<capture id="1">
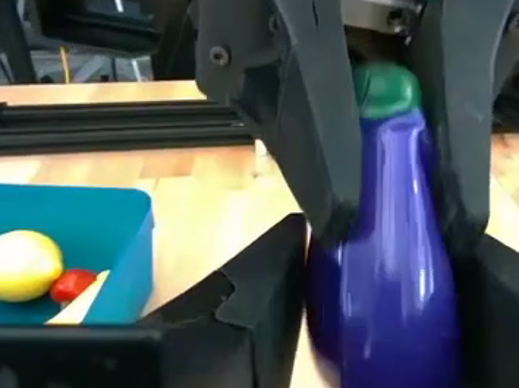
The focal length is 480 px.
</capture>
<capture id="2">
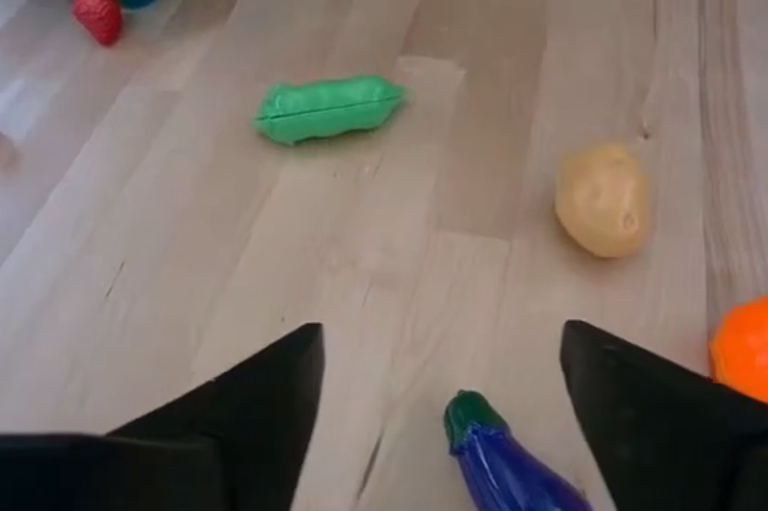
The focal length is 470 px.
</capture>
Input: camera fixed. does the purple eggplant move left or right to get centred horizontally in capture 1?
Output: left
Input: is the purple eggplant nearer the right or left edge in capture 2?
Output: right
